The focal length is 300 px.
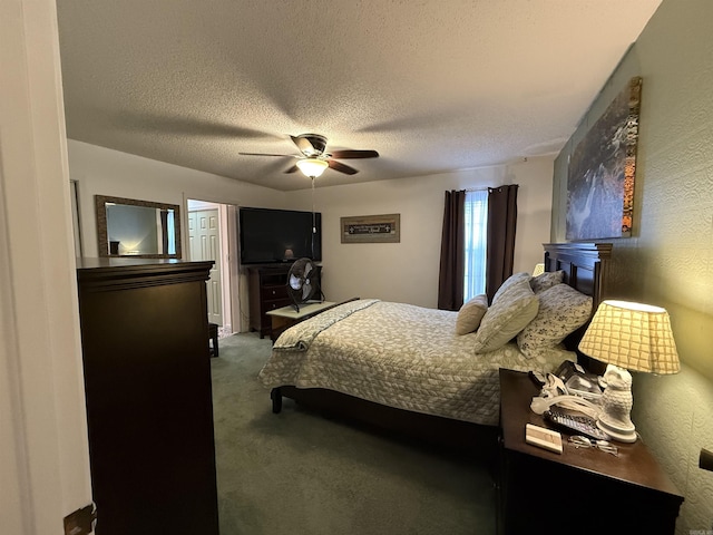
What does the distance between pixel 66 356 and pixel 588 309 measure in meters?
1.97

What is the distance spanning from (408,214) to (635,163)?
3.05m

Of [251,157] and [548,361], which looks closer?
[548,361]

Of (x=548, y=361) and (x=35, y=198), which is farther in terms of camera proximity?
(x=548, y=361)

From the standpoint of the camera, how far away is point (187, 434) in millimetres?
1031

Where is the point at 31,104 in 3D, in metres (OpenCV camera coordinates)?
(-0.44, -0.22, 0.41)

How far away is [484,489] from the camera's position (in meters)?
1.70

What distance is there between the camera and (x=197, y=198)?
3.93m

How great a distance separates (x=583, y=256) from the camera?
1.70m

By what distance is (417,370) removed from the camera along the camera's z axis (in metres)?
1.88

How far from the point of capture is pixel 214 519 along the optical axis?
3.76ft

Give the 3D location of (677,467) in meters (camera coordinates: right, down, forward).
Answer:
(1.11, 0.69, 1.04)

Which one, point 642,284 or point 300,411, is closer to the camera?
point 642,284

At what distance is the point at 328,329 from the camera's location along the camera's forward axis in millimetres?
2396

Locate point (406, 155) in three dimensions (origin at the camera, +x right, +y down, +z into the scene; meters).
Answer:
(0.54, -1.21, 3.27)

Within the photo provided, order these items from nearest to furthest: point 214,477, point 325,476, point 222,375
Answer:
point 214,477
point 325,476
point 222,375

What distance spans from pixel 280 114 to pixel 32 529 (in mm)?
2322

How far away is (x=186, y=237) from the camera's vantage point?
12.3 feet

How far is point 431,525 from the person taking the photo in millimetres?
1492

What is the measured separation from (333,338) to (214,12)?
1913mm

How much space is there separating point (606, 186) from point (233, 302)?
14.8 feet

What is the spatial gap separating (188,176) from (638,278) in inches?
171

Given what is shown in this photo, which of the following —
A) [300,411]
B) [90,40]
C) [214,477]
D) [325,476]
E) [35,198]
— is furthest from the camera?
[300,411]
